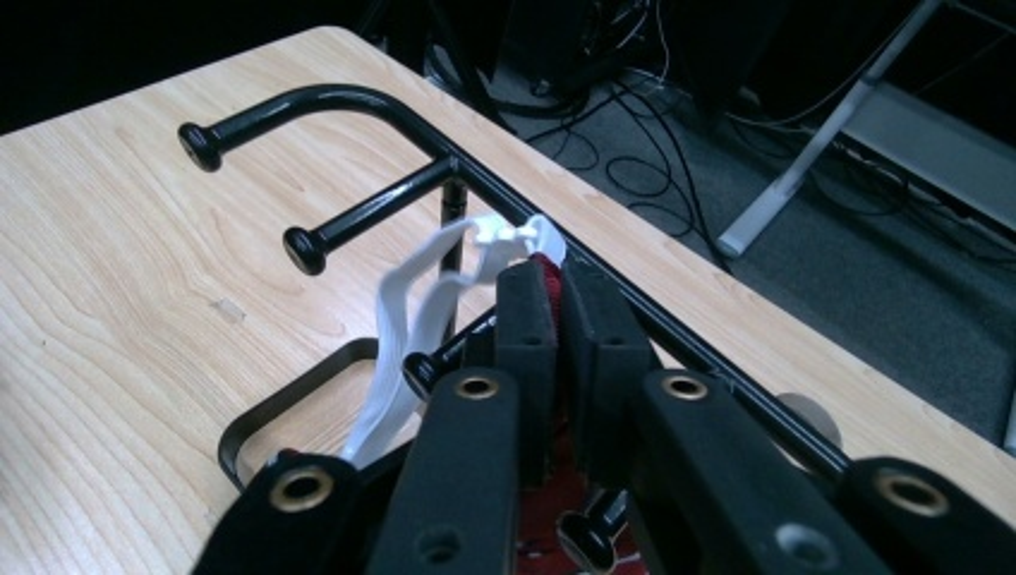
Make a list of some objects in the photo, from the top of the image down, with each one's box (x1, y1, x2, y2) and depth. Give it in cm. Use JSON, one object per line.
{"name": "black cable", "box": [427, 43, 589, 120], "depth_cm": 152.9}
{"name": "black cable", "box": [808, 141, 1016, 273], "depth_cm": 173.2}

